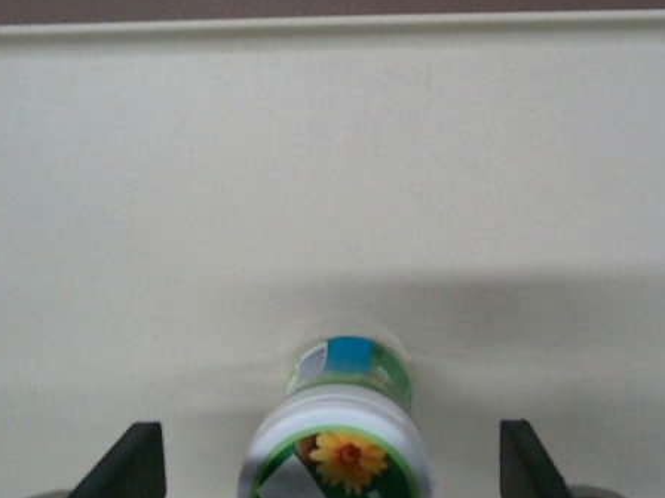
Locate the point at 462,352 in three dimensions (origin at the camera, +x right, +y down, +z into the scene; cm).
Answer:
(5.4, 4.3, 23.6)

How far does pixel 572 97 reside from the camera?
0.728 feet

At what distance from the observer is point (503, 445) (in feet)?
0.426

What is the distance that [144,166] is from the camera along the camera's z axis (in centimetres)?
23.9

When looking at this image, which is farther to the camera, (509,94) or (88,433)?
(88,433)

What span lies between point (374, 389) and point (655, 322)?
0.438 ft

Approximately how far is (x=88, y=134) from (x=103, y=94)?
0.018m

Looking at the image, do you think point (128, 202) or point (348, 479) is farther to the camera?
point (128, 202)

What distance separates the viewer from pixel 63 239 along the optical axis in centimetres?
24.5

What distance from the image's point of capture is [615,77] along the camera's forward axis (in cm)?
21.9

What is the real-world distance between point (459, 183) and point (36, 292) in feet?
0.598

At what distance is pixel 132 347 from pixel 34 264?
5.4cm

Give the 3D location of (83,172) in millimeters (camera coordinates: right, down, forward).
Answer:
(-102, -32, 242)

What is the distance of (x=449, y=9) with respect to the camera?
0.224m

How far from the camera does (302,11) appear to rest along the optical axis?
0.229 meters

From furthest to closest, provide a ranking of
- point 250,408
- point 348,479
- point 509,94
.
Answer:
point 250,408 > point 509,94 > point 348,479

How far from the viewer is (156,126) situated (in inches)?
9.34

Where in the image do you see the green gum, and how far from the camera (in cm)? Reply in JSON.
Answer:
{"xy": [337, 489], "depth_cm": 15.6}
